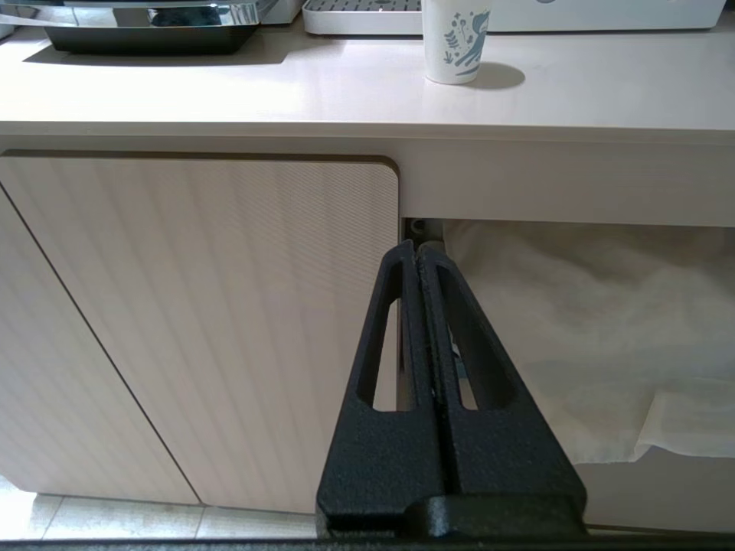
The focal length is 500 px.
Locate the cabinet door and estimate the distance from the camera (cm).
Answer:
(189,321), 62.5 cm

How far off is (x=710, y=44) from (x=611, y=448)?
0.555 meters

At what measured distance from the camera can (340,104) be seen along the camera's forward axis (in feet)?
1.507

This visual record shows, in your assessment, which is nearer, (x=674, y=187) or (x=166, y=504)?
(x=674, y=187)

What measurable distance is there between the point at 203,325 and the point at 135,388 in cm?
21.3

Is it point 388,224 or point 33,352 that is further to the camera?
point 33,352

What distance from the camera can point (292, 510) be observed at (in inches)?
39.92

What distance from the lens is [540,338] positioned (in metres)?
0.732

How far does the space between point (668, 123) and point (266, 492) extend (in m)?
0.895

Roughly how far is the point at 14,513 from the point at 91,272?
85.5cm

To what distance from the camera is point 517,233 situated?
29.38 inches

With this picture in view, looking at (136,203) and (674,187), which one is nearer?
(674,187)

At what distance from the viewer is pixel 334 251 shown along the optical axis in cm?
52.3

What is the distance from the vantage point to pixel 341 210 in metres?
0.487

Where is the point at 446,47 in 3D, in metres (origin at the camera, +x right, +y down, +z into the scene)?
(0.074, -0.211, 0.460)

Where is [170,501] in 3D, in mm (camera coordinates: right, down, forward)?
(-412, 475, 1038)

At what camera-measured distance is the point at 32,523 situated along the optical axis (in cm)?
106.5

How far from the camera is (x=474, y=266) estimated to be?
2.439 feet
